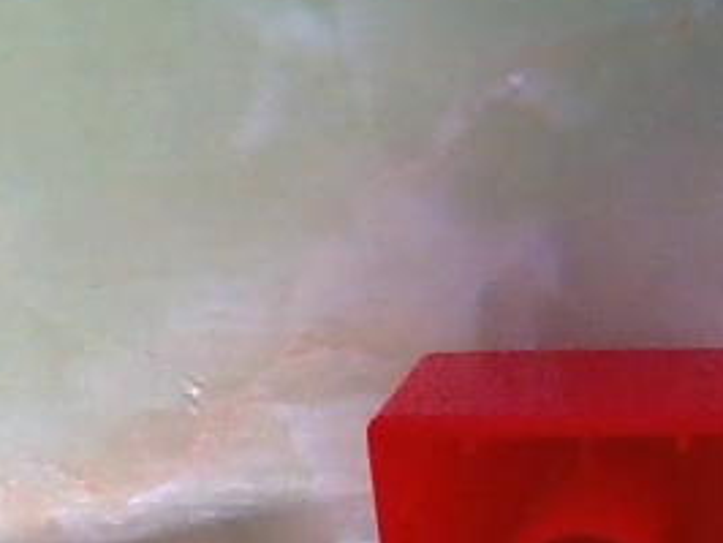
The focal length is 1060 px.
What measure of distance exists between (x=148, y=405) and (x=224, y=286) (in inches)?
0.62

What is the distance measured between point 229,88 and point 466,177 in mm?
24

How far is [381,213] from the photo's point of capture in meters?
0.104

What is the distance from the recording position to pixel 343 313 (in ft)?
0.351

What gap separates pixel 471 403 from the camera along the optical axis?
0.261 ft

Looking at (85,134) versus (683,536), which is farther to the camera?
(85,134)

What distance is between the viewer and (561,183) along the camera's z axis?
0.322ft

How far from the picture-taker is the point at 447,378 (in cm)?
9.0

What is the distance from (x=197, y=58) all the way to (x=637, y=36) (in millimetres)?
42

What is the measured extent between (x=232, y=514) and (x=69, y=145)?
0.135 feet

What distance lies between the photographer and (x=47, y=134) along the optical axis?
0.370 feet

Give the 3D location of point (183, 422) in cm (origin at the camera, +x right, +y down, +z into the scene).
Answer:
(-1.8, 1.6, 11.5)

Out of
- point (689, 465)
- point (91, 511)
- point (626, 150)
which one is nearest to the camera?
point (689, 465)

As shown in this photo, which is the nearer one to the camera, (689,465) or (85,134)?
(689,465)

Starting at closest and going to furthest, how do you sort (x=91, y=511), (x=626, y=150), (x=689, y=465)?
(x=689, y=465), (x=626, y=150), (x=91, y=511)

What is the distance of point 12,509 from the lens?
0.403 feet

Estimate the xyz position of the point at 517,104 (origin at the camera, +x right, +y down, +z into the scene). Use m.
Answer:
(0.015, -0.016, 0.098)

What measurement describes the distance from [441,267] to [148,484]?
0.040m

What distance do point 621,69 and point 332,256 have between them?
33 mm

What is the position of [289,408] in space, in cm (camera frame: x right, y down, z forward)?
(-0.7, 1.4, 11.1)

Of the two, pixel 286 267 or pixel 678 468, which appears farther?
pixel 286 267

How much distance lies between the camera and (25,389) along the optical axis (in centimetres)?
11.9

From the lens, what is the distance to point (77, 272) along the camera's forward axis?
0.377 ft
